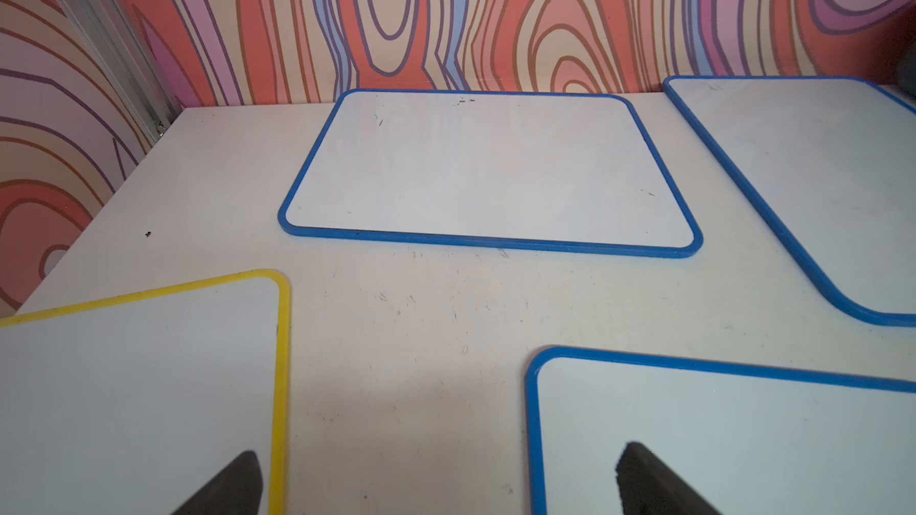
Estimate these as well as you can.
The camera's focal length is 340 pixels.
Q1. you're the gripper. is the yellow-framed whiteboard at (93,400) less than 20 inches from your fingertips? Write 1 for yes and 0 for no.
A1. 1

